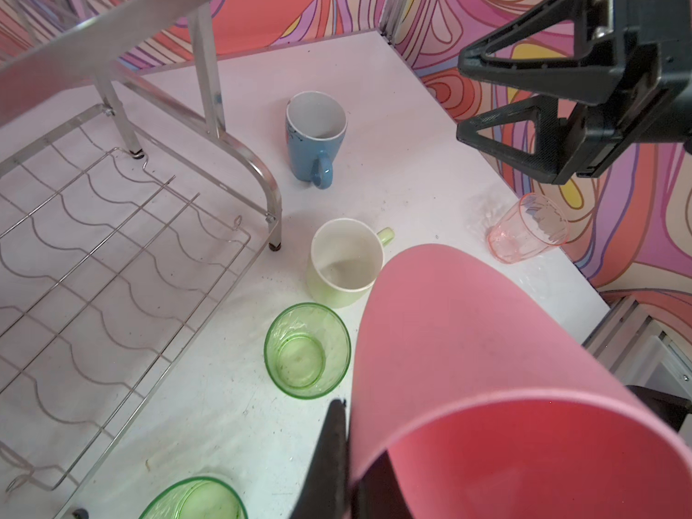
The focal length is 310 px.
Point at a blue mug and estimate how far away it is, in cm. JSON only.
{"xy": [316, 115], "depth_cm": 44.6}
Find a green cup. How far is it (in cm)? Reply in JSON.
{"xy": [307, 338], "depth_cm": 38.4}
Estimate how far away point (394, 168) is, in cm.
54.1
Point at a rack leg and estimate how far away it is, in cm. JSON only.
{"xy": [107, 96], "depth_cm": 34.6}
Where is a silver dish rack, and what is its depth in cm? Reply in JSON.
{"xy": [73, 267], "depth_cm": 35.5}
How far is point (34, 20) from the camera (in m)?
0.410
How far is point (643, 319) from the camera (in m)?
0.533
